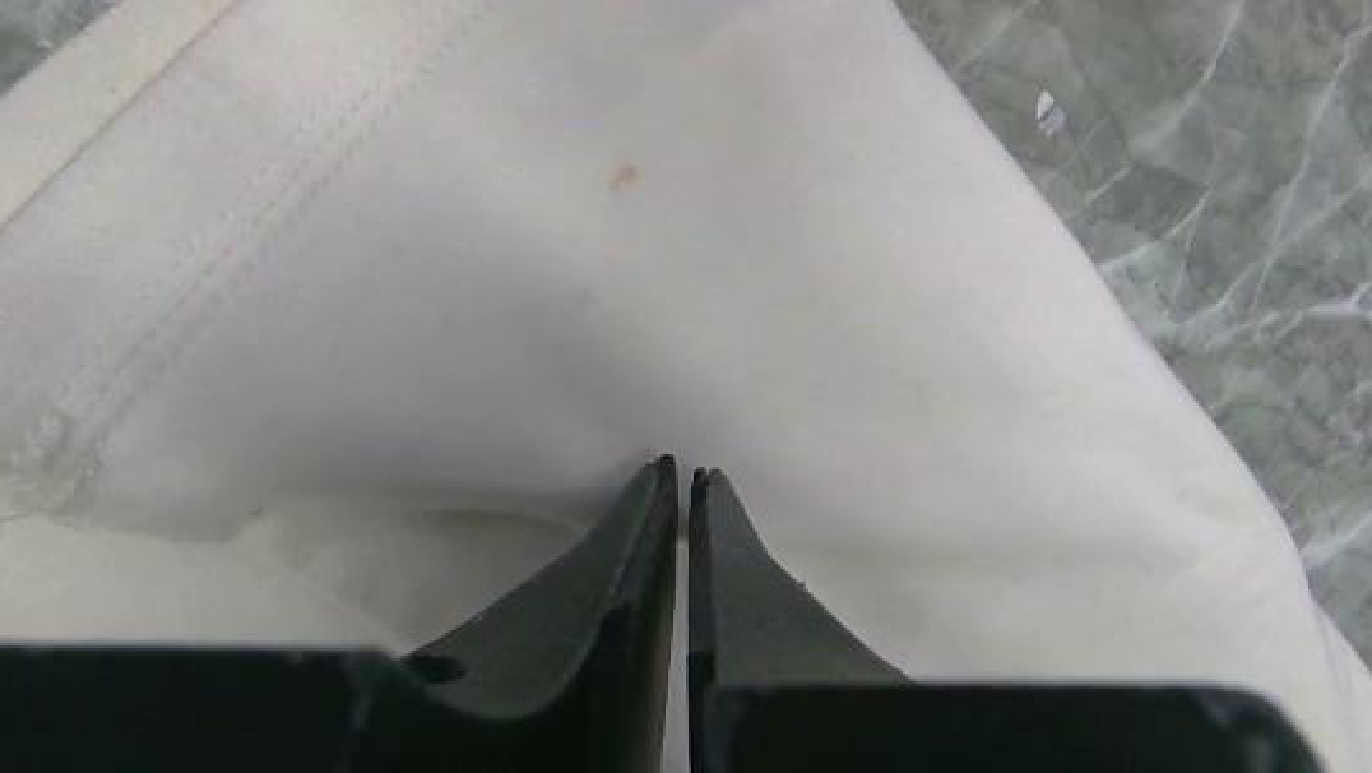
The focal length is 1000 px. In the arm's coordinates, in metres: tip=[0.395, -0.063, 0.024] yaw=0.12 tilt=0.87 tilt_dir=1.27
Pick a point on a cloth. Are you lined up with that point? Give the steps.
Cloth: at (559, 167)
Where the gripper would land, going straight down: (663, 479)
Error right in the picture ≈ -0.016 m
Error up in the picture ≈ 0.047 m
Picture right, in the arm's axes = (cos(yaw), sin(yaw)) = (cos(0.12), sin(0.12)) = (0.993, 0.120)
Picture up, in the arm's axes = (-sin(yaw), cos(yaw)) = (-0.120, 0.993)
Move = error right × picture right + error up × picture up = -0.016 × (0.993, 0.120) + 0.047 × (-0.120, 0.993) = (-0.022, 0.045) m
Goal = tip + move = (0.395, -0.063) + (-0.022, 0.045) = (0.373, -0.018) m
Distance to move = √((-0.022)² + 0.045²) = 0.050 m
Lined up (within 0.02 m)? 0.050 ≥ 0.02, so no
